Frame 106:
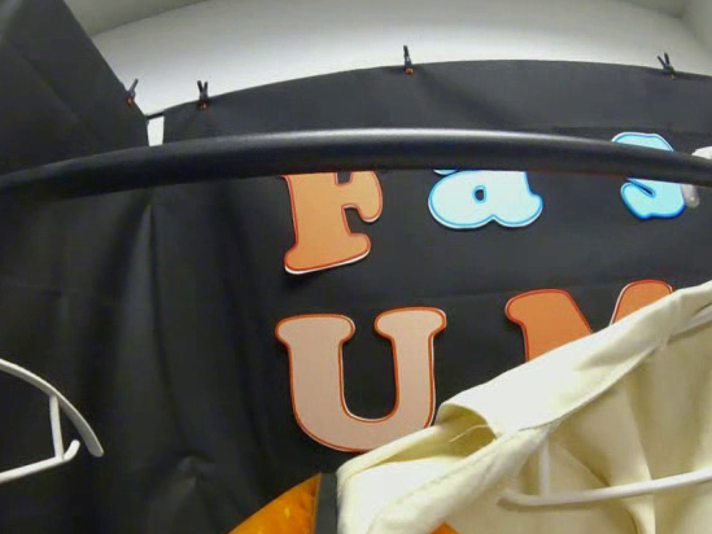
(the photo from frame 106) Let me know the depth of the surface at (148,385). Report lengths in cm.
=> 71.0 centimeters
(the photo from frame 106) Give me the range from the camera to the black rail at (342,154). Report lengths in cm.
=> 14.6 centimeters
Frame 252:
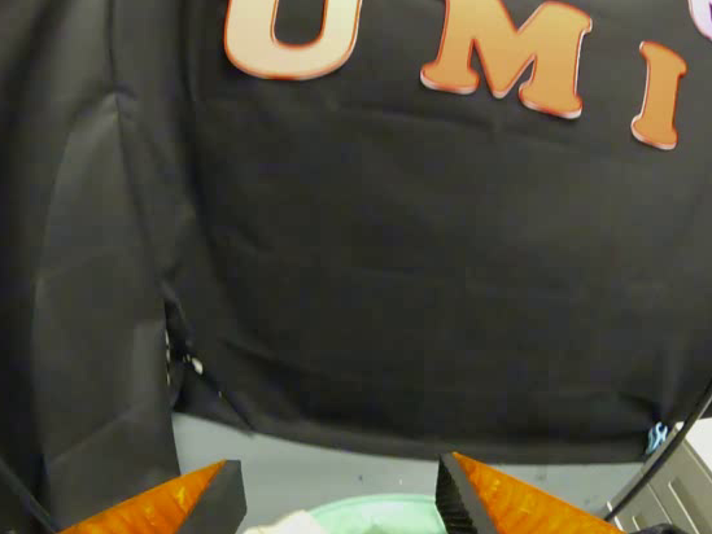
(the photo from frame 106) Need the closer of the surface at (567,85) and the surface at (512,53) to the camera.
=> The surface at (567,85)
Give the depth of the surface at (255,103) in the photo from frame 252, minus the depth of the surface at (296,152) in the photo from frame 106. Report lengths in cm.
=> 58.9 centimeters
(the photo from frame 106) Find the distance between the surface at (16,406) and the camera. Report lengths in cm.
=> 37.7 centimeters
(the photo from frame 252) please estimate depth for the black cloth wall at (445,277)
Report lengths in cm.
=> 90.3 centimeters
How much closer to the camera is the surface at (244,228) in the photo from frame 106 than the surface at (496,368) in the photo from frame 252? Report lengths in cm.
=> 13.4 centimeters
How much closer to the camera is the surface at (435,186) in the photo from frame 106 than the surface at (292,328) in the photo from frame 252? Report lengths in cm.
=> 13.3 centimeters
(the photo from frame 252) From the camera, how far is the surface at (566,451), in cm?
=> 102.2 centimeters
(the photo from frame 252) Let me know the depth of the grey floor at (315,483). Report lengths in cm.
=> 91.5 centimeters
